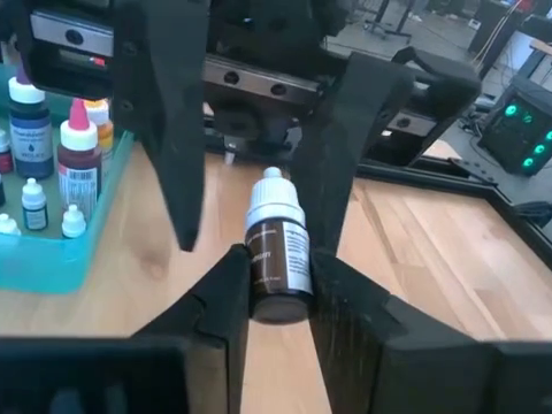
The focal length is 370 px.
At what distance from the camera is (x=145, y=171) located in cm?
41.9

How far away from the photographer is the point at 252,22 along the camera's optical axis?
5.72 inches

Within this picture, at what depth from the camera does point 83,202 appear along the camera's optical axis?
0.976ft

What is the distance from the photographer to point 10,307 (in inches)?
9.89

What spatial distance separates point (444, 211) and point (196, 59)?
20.12 inches

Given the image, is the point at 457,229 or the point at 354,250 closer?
the point at 354,250

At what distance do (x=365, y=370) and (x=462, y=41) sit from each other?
5116mm

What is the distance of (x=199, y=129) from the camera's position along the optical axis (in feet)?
0.41

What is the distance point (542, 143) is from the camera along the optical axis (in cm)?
296.4

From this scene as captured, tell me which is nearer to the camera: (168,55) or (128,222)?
(168,55)

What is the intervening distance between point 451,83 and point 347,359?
0.434ft

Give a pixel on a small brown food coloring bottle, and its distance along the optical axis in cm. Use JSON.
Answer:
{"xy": [275, 248], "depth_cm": 9.9}

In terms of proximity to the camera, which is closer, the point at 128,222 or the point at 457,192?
the point at 128,222

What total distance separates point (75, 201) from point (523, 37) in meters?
4.24

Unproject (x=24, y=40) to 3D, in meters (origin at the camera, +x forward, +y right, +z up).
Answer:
(0.128, -0.093, 0.061)

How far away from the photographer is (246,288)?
0.287 feet

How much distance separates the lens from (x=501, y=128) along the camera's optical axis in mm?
3260

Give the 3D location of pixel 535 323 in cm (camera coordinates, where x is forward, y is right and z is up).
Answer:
(41.9, 27.2, -12.3)
